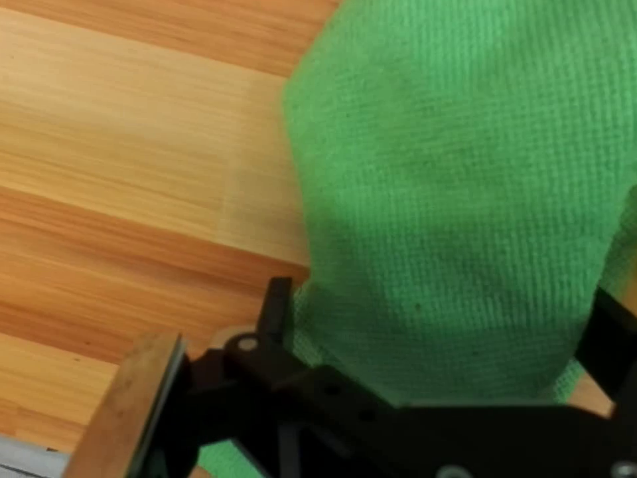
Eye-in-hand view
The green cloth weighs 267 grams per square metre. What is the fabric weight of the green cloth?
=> 267 grams per square metre
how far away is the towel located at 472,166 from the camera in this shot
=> About 13.1 cm.
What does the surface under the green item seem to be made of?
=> Wood
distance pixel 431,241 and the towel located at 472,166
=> About 2.4 cm.
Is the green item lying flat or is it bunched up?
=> Bunched up
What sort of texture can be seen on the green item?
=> A fine, grid-like weave
